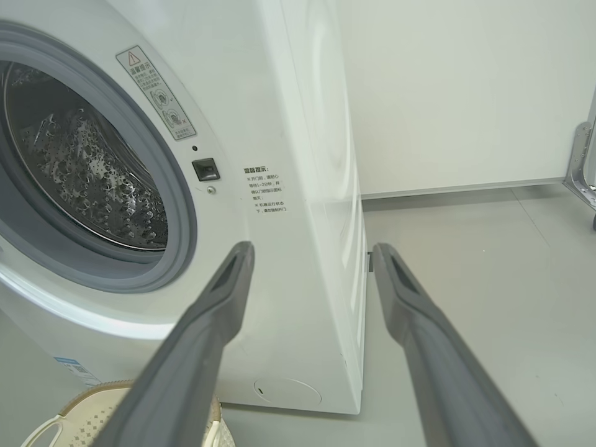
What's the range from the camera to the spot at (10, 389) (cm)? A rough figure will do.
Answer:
approx. 66 cm
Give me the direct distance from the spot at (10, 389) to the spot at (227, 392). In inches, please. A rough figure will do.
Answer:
approx. 23 in
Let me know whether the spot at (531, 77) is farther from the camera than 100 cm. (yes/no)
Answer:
no
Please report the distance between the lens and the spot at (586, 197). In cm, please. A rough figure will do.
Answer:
approx. 73 cm
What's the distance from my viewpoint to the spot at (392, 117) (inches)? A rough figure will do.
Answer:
approx. 30 in
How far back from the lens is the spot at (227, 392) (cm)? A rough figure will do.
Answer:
approx. 49 cm
